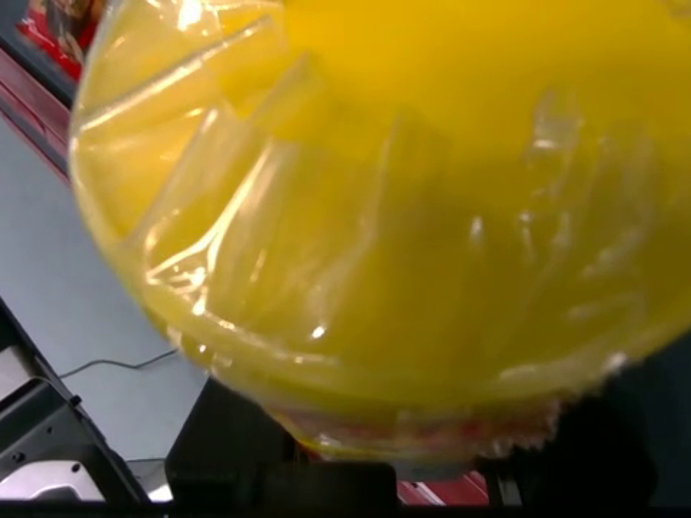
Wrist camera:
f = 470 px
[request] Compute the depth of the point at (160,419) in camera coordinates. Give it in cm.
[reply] Approximately 119.1 centimeters.
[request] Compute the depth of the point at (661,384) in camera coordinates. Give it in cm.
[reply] Approximately 24.7 centimeters.
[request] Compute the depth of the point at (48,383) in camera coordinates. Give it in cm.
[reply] Approximately 48.2 centimeters.
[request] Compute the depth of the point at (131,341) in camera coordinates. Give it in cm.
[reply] Approximately 127.1 centimeters.
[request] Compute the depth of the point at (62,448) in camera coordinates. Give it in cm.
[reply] Approximately 44.3 centimeters.
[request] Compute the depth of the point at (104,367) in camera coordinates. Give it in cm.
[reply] Approximately 127.6 centimeters.
